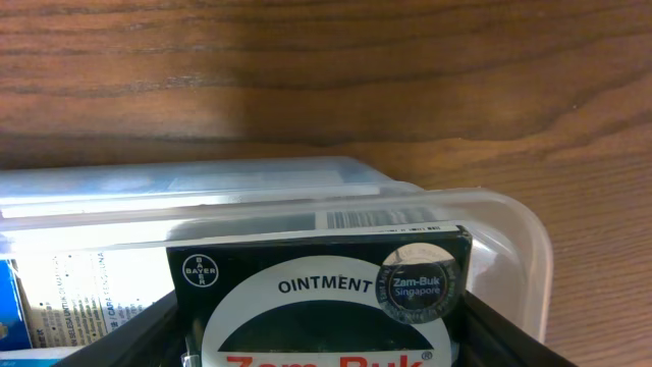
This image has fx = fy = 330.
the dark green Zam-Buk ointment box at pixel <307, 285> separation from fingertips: 31 millimetres
